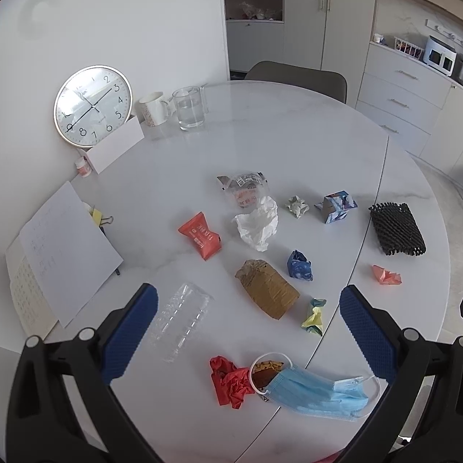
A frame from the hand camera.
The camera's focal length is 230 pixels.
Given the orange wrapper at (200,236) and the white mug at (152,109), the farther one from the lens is the white mug.
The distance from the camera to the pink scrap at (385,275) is 34.1 cm.
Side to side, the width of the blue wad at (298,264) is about 3.8 cm.
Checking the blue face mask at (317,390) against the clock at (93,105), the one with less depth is the blue face mask.
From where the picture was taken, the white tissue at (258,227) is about 41.4 cm away.
